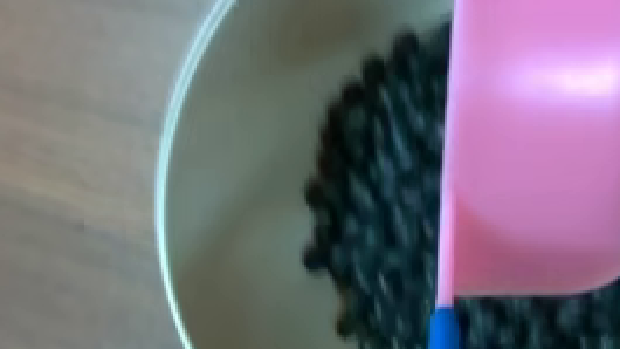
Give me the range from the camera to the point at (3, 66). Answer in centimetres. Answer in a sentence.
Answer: The z-distance from the camera to the point at (3, 66) is 41.4 cm.
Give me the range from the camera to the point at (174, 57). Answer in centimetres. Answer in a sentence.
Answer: The z-distance from the camera to the point at (174, 57) is 36.0 cm.
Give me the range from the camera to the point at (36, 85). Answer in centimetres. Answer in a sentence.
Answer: The z-distance from the camera to the point at (36, 85) is 40.0 cm.
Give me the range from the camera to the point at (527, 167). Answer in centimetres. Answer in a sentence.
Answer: The z-distance from the camera to the point at (527, 167) is 9.8 cm.
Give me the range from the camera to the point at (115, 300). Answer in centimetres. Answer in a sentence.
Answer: The z-distance from the camera to the point at (115, 300) is 35.6 cm.
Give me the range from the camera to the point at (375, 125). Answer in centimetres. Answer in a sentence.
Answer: The z-distance from the camera to the point at (375, 125) is 24.0 cm.
